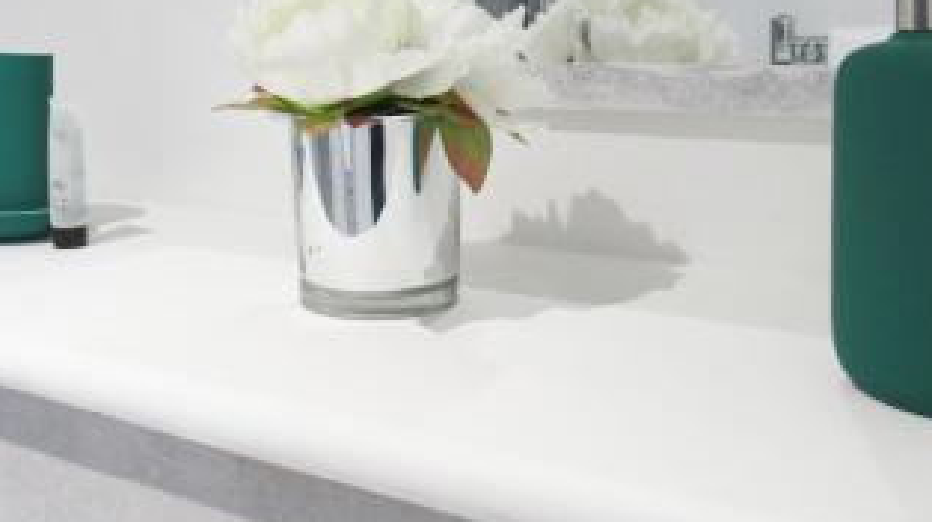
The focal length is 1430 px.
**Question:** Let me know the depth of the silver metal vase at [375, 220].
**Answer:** ~58.4cm

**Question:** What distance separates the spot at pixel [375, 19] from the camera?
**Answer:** ~56.5cm

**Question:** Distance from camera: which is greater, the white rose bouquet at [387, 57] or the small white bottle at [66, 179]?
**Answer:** the small white bottle

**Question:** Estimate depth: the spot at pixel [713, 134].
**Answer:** ~66.1cm

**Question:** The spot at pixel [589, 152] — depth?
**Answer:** ~69.9cm

